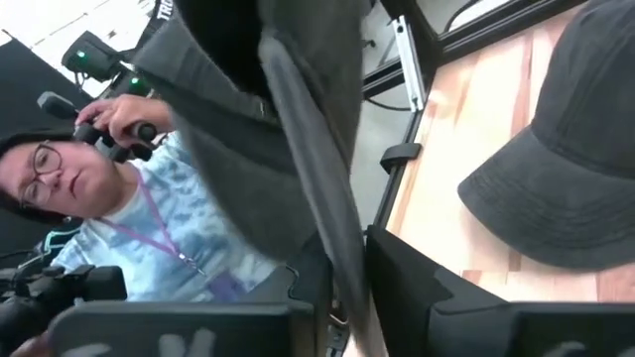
**How far ahead along the tool axis is the hat at [548, 193] from the TCP (centimeters)? Roughly is fine.**
About 11cm.

